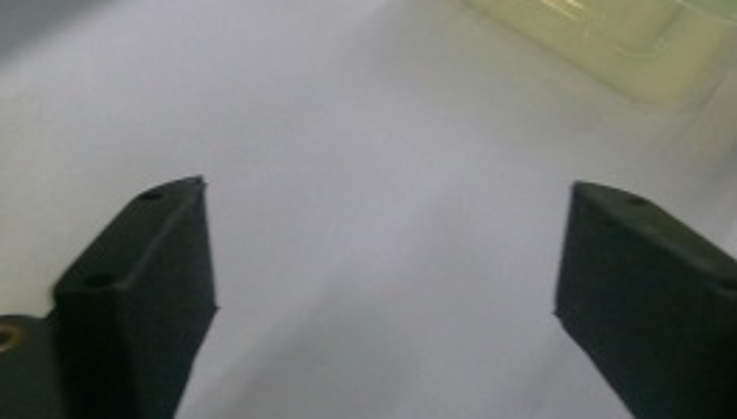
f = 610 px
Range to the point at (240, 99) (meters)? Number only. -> 0.167
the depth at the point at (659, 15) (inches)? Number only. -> 7.6
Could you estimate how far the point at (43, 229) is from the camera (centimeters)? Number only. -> 14.3
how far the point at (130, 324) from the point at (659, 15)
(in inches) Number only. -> 7.2
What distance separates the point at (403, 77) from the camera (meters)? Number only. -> 0.175
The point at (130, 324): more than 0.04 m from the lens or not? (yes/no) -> yes
